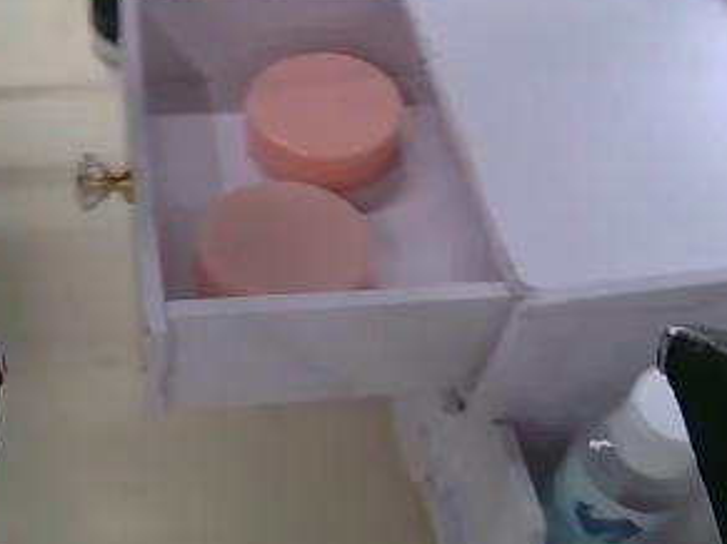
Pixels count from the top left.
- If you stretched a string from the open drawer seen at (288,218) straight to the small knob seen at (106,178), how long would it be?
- 5.9cm
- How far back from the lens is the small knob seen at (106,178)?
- 30.6cm
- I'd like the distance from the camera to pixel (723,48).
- 35.3cm
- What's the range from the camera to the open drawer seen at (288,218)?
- 31.2cm
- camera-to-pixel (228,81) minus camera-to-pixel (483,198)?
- 7.1cm
